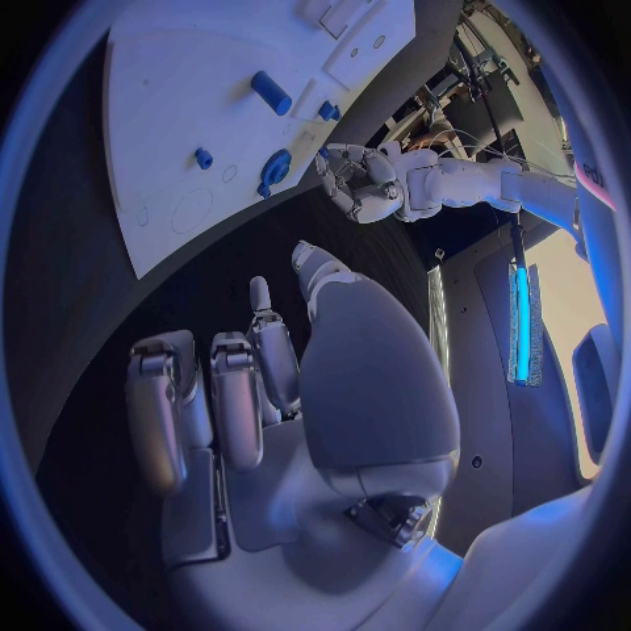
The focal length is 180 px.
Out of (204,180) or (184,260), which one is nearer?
(204,180)

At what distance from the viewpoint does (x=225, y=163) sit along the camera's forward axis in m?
0.169

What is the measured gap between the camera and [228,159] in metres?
0.167

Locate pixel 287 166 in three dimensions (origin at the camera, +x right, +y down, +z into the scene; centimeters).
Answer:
(-4.0, -20.6, 26.3)

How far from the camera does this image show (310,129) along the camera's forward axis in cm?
24.2

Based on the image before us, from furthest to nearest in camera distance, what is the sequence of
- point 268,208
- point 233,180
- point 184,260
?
point 268,208 → point 184,260 → point 233,180

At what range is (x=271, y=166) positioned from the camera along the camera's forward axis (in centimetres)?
23.9

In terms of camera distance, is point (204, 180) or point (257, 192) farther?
point (257, 192)

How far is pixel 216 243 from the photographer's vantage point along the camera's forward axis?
0.329 metres

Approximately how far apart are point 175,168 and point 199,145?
0.029m

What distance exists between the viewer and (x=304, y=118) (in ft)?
0.651

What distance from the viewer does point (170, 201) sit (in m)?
0.137

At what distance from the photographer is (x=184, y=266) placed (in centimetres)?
27.8

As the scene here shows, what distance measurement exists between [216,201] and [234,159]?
0.060 m

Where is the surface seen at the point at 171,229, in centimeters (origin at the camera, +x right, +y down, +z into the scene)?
(-17.1, -8.5, 16.9)

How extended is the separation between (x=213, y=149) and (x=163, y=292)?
0.219 meters

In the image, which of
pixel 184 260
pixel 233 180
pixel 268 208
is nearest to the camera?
pixel 233 180

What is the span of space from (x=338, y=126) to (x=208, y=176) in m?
0.316

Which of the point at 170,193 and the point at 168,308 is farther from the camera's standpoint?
the point at 168,308

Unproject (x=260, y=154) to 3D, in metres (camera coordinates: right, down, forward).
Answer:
(-0.071, -0.185, 0.209)

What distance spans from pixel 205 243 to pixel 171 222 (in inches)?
5.80

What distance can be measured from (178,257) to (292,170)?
264mm

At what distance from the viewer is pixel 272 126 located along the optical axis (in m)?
0.178
